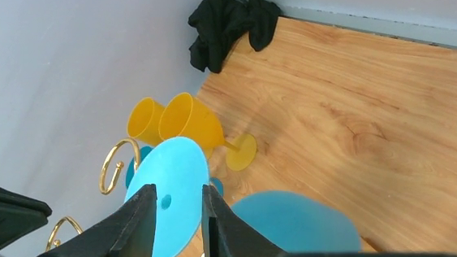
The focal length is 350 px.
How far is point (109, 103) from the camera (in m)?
0.81
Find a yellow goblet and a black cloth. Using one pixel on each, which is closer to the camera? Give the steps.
Yellow goblet: pixel (189, 124), depth ≈ 53.6 cm
Black cloth: pixel (222, 19), depth ≈ 77.7 cm
Depths: 53.6 < 77.7
Closer: yellow goblet
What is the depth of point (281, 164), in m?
0.58
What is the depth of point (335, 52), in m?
0.58
